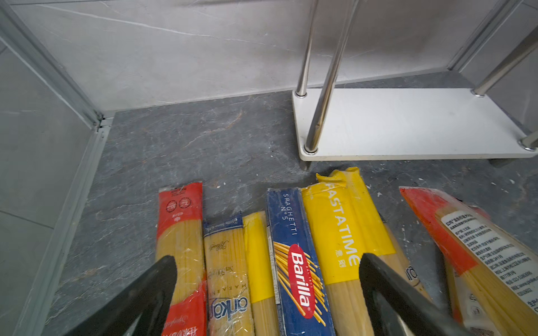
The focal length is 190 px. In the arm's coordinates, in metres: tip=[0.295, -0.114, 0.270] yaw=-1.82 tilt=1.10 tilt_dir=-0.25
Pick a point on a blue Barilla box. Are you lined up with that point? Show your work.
Blue Barilla box: at (300, 276)
Where the gripper would land, going straight down: (266, 294)
Error right in the picture ≈ 0.046 m
Error up in the picture ≈ 0.017 m
Picture right, in the arm's axes = (cos(yaw), sin(yaw)) = (cos(-1.82), sin(-1.82)) = (-0.247, -0.969)
Picture up, in the arm's axes = (-sin(yaw), cos(yaw)) = (0.969, -0.247)
Move = error right × picture right + error up × picture up = 0.046 × (-0.247, -0.969) + 0.017 × (0.969, -0.247) = (0.005, -0.049) m
Target = tip + move = (0.295, -0.114) + (0.005, -0.049) = (0.300, -0.163) m
Distance to move = √(0.005² + (-0.049)²) = 0.049 m
Lined up (within 0.02 m)? 0.049 ≥ 0.02, so no
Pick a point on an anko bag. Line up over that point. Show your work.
Anko bag: at (227, 279)
Where the gripper would land, going straight down: (266, 294)
Error right in the picture ≈ -0.059 m
Error up in the picture ≈ 0.018 m
Picture right, in the arm's axes = (cos(yaw), sin(yaw)) = (cos(-1.82), sin(-1.82)) = (-0.247, -0.969)
Picture up, in the arm's axes = (-sin(yaw), cos(yaw)) = (0.969, -0.247)
Move = error right × picture right + error up × picture up = -0.059 × (-0.247, -0.969) + 0.018 × (0.969, -0.247) = (0.032, 0.053) m
Target = tip + move = (0.295, -0.114) + (0.032, 0.053) = (0.327, -0.061) m
Distance to move = √(0.032² + 0.053²) = 0.062 m
Lined up already (within 0.02 m)? 0.062 ≥ 0.02, so no
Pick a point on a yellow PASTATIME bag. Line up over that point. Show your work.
Yellow PASTATIME bag: at (341, 230)
Where the gripper would land, going straight down: (266, 294)
Error right in the picture ≈ 0.115 m
Error up in the picture ≈ 0.075 m
Picture right, in the arm's axes = (cos(yaw), sin(yaw)) = (cos(-1.82), sin(-1.82)) = (-0.247, -0.969)
Picture up, in the arm's axes = (-sin(yaw), cos(yaw)) = (0.969, -0.247)
Move = error right × picture right + error up × picture up = 0.115 × (-0.247, -0.969) + 0.075 × (0.969, -0.247) = (0.044, -0.130) m
Target = tip + move = (0.295, -0.114) + (0.044, -0.130) = (0.339, -0.244) m
Distance to move = √(0.044² + (-0.130)²) = 0.137 m
Lined up already (within 0.02 m)? 0.137 ≥ 0.02, so no
